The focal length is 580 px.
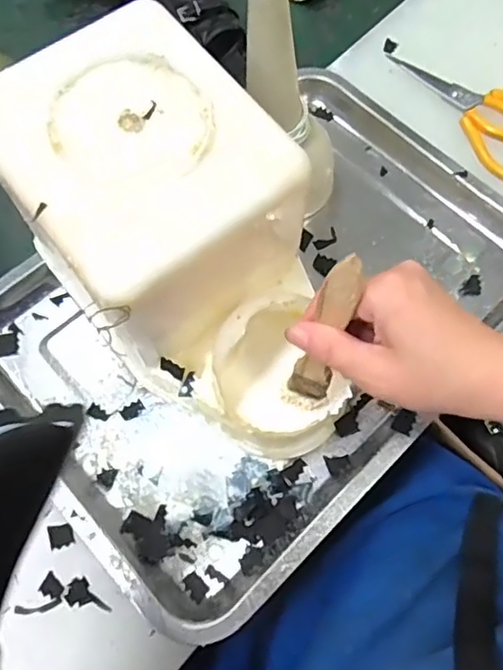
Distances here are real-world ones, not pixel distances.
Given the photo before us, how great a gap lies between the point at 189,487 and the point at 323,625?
133 mm

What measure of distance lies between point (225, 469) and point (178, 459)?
0.033 metres

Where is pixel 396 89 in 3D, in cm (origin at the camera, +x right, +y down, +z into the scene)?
(13.3, -22.6, 51.7)

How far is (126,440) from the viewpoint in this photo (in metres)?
0.411

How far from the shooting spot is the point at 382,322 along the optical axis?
0.902ft

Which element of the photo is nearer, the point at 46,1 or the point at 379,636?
the point at 379,636

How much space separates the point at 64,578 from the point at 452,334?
286mm

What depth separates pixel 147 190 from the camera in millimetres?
284

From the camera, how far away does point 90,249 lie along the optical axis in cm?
27.6

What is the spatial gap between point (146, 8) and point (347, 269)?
19.2 cm

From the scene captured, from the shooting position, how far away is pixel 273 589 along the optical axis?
35.3cm

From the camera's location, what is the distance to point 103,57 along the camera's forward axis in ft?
1.003

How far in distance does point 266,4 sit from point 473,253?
0.794 feet

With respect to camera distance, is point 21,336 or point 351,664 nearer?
point 351,664

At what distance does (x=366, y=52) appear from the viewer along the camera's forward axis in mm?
533

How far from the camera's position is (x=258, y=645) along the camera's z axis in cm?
43.5

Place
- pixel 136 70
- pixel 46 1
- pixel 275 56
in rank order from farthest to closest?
pixel 46 1 → pixel 275 56 → pixel 136 70

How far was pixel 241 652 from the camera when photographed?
17.16 inches

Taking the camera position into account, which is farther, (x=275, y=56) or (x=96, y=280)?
(x=275, y=56)

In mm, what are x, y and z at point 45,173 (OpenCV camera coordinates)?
(-100, -79, 284)

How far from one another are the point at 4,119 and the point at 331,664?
0.368 m

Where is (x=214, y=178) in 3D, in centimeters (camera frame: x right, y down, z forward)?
(-1.8, -7.8, 28.6)

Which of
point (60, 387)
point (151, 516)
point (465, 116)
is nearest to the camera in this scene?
point (151, 516)
